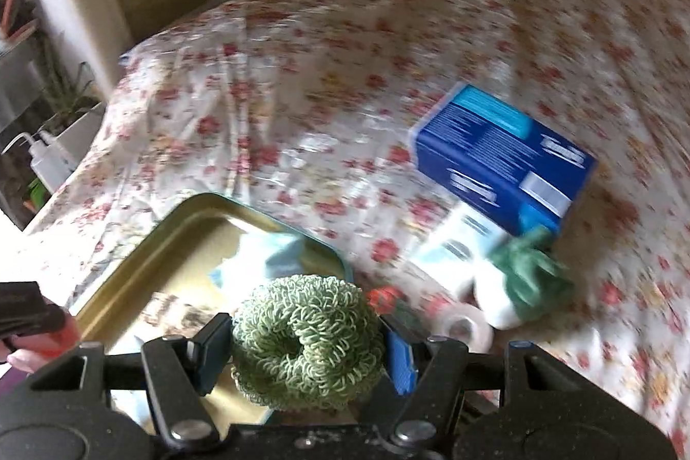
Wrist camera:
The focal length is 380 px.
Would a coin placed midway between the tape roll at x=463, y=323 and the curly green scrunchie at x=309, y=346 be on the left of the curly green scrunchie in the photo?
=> no
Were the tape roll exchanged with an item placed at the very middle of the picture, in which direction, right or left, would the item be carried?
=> right
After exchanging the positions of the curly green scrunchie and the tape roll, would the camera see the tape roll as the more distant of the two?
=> no
